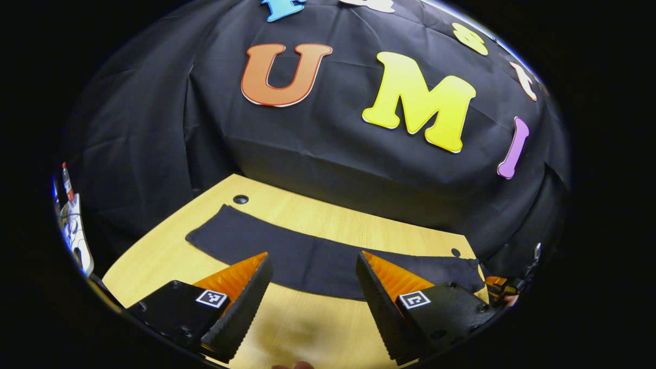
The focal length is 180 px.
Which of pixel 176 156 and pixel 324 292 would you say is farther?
pixel 176 156

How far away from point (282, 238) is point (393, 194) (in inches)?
15.59

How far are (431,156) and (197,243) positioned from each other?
2.327 feet

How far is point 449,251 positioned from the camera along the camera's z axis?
524 millimetres

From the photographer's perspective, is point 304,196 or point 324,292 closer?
point 324,292

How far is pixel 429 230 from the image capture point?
63.8 centimetres

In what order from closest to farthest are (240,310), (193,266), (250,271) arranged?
(240,310) < (250,271) < (193,266)

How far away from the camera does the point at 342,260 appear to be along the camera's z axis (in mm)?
408

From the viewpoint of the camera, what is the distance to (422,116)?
1.392ft

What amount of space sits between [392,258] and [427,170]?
32.8cm

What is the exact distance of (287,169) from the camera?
1.939 ft

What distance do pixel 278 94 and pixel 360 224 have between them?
56.6cm

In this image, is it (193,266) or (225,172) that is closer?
(193,266)

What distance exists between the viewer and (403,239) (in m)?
0.545

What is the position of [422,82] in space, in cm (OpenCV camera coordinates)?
(28.3, -33.9, 37.2)

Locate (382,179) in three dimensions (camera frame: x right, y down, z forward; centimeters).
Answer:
(17.7, -1.8, 54.4)

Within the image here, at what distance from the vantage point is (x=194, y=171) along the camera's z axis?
647 mm

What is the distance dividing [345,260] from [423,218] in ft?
1.351

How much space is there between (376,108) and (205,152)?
711mm

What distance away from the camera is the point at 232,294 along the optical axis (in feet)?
0.233

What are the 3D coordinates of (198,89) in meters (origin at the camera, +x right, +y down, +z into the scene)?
(-0.499, -0.427, 0.438)

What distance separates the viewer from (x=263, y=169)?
61.7cm

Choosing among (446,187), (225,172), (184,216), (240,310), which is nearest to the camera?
(240,310)
